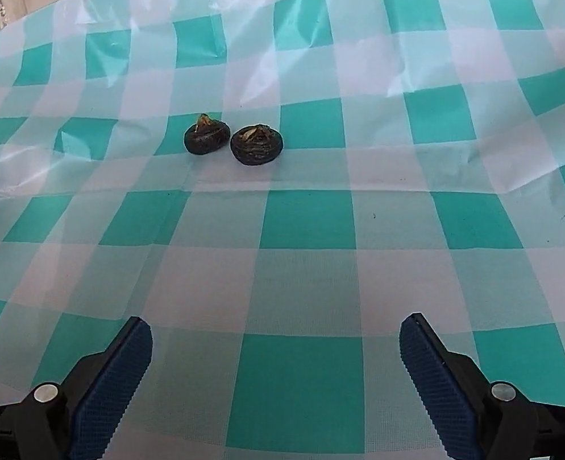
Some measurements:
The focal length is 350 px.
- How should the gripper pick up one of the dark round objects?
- Close the fingers gently around its sides, taking care not to bump the other one right beside it.
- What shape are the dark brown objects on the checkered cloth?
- Rounded and slightly flattened
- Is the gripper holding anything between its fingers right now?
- No, the space between the gripper's fingers is empty.
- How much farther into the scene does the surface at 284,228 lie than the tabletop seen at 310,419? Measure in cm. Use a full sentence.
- From the viewpoint, the surface at 284,228 is farther than the tabletop seen at 310,419 by approximately 8.5 cm.
